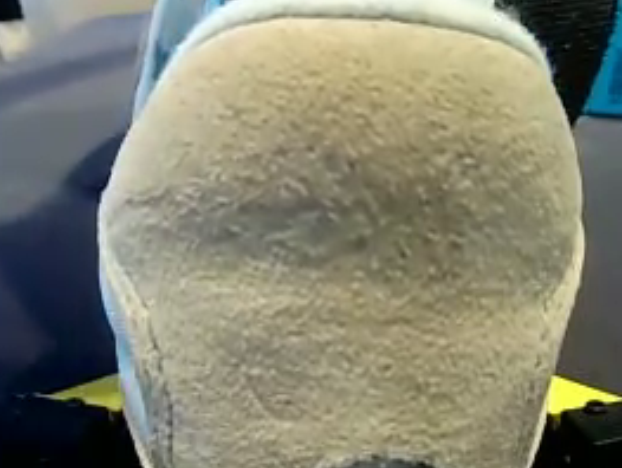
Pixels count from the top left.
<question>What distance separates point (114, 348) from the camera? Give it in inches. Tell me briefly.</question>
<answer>Approximately 6.4 inches.</answer>
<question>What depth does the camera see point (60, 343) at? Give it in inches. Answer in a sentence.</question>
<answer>That's 6.4 inches.</answer>
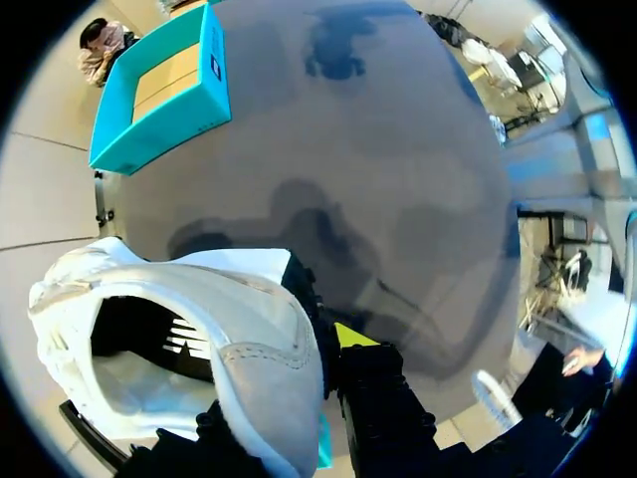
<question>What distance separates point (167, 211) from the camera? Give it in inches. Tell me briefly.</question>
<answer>Approximately 13.9 inches.</answer>
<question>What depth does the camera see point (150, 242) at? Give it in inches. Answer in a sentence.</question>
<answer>That's 14.1 inches.</answer>
